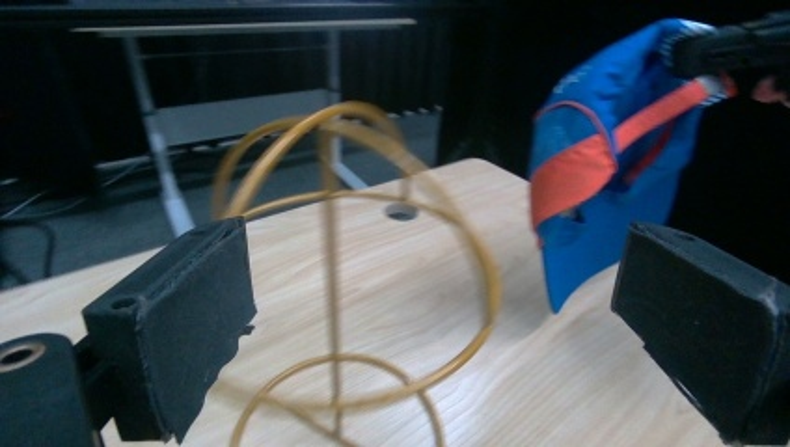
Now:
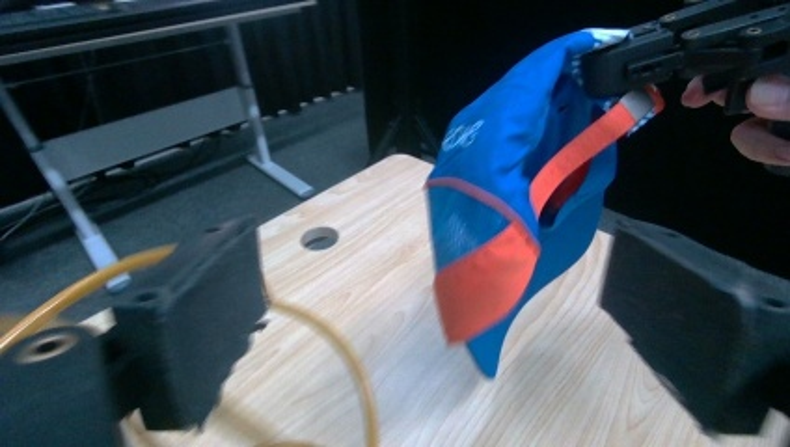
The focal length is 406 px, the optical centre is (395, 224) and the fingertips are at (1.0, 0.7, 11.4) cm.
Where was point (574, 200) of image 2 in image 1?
[651, 171]
